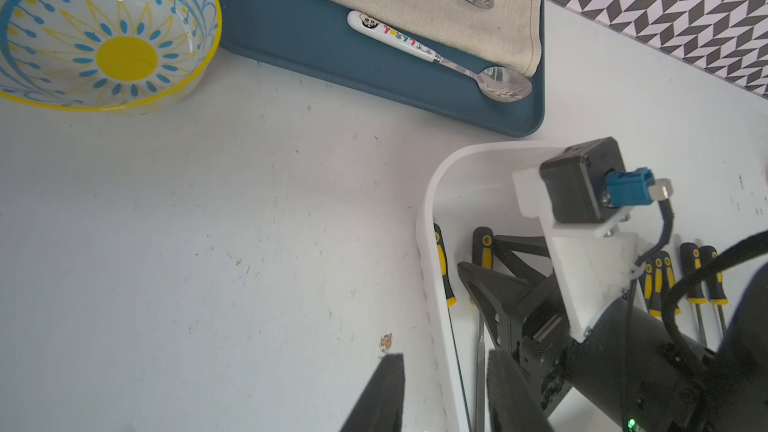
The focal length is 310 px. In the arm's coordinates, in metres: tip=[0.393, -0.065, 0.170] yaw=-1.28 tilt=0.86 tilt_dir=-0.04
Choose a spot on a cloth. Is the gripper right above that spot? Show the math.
Cloth: pixel (418, 3)
Spot straight below the gripper: (349, 318)
Error right in the picture: about 0.049 m
Error up in the picture: about 0.281 m
Picture right, in the arm's axes = (cos(yaw), sin(yaw)) = (cos(-1.28), sin(-1.28)) = (0.287, -0.958)
Picture up, in the arm's axes = (-sin(yaw), cos(yaw)) = (0.958, 0.287)
Move = error right * picture right + error up * picture up = 0.049 * (0.287, -0.958) + 0.281 * (0.958, 0.287) = (0.283, 0.034) m
Goal = tip + move = (0.393, -0.065) + (0.283, 0.034) = (0.676, -0.031) m
Length of the move = sqrt(0.283^2 + 0.034^2) = 0.285 m
Lined up (within 0.02 m)? 0.285 >= 0.02, so no
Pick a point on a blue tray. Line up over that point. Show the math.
Blue tray: pixel (265, 7)
Spot straight below the gripper: (349, 318)
Error right in the picture: about -0.091 m
Error up in the picture: about 0.243 m
Picture right, in the arm's axes = (cos(yaw), sin(yaw)) = (cos(-1.28), sin(-1.28)) = (0.287, -0.958)
Picture up, in the arm's axes = (-sin(yaw), cos(yaw)) = (0.958, 0.287)
Move = error right * picture right + error up * picture up = -0.091 * (0.287, -0.958) + 0.243 * (0.958, 0.287) = (0.207, 0.157) m
Goal = tip + move = (0.393, -0.065) + (0.207, 0.157) = (0.600, 0.092) m
Length of the move = sqrt(0.207^2 + 0.157^2) = 0.260 m
Already lined up (within 0.02 m)? 0.260 >= 0.02, so no
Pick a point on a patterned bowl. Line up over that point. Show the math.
Patterned bowl: pixel (88, 7)
Spot straight below the gripper: (349, 318)
Error right in the picture: about -0.199 m
Error up in the picture: about 0.199 m
Picture right, in the arm's axes = (cos(yaw), sin(yaw)) = (cos(-1.28), sin(-1.28)) = (0.287, -0.958)
Picture up, in the arm's axes = (-sin(yaw), cos(yaw)) = (0.958, 0.287)
Move = error right * picture right + error up * picture up = -0.199 * (0.287, -0.958) + 0.199 * (0.958, 0.287) = (0.134, 0.248) m
Goal = tip + move = (0.393, -0.065) + (0.134, 0.248) = (0.527, 0.183) m
Length of the move = sqrt(0.134^2 + 0.248^2) = 0.282 m
Already lined up (within 0.02 m)? 0.282 >= 0.02, so no
